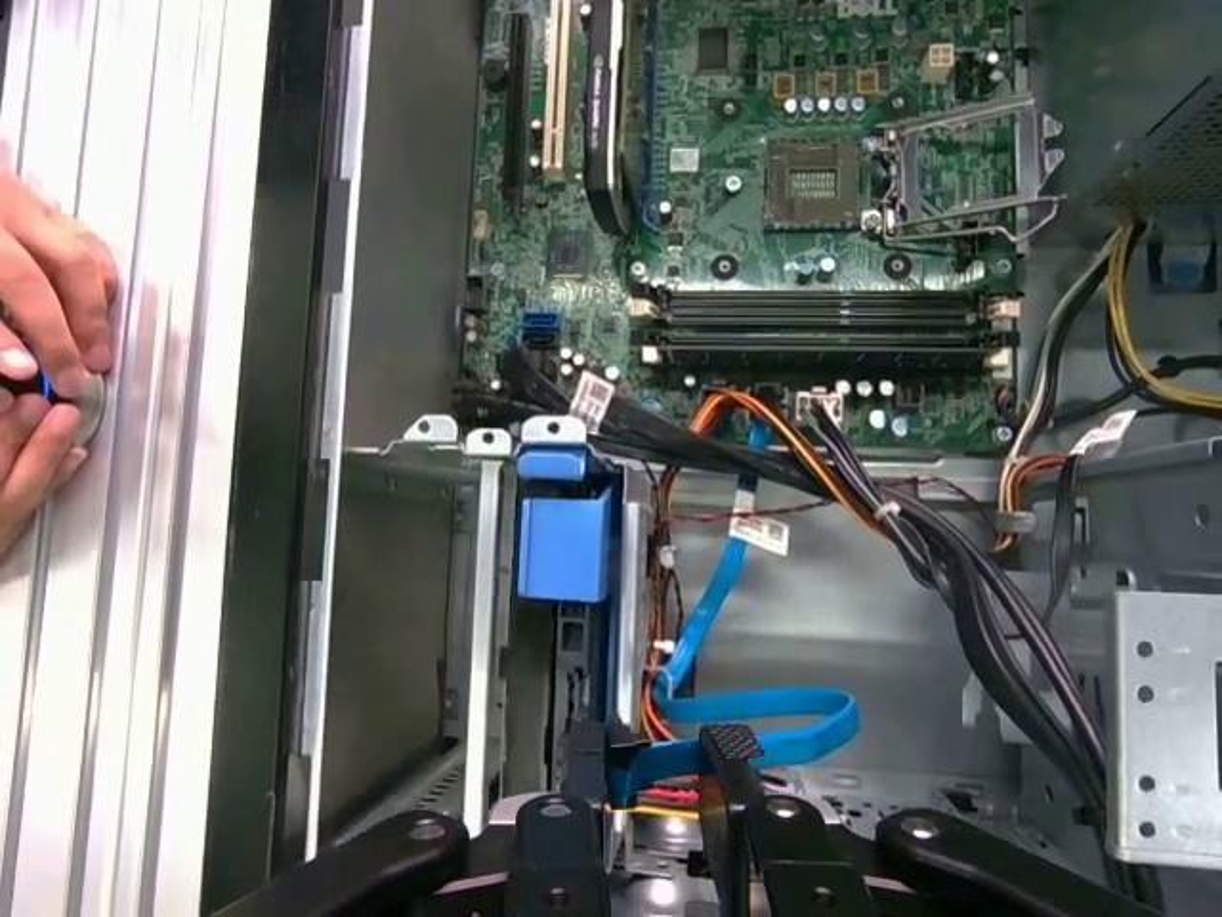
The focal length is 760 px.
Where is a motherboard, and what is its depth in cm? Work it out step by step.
Location: (760, 195)
Endpoints: (474, 194), (1032, 230)
Size in pixels = √((1032 - 474)² + (230 - 194)²) = 559 px
Real size ≈ 25.2 cm
Distance from the camera = focal length × real size / size in pixels = 760 × 25.2 / 559 = 34.3 cm
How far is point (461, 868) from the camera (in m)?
0.098
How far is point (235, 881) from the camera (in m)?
0.190
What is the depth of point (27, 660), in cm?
40.5
